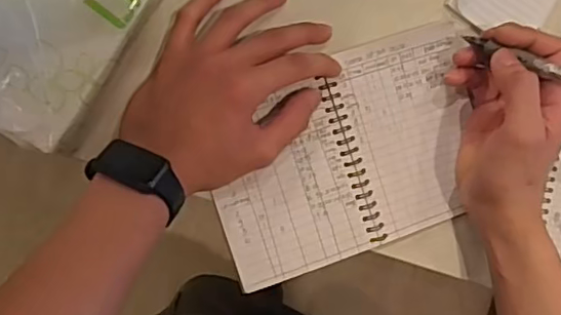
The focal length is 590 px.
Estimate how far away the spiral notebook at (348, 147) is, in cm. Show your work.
Endpoints: (212, 200), (465, 107)
Physical size ≈ 19.9 cm
Size in the image = √((465 − 212)² + (200 − 107)²) = 270 px
Distance from the camera = focal length × physical size ÷ size in the image = 590 × 19.9 ÷ 270 = 43.5 cm
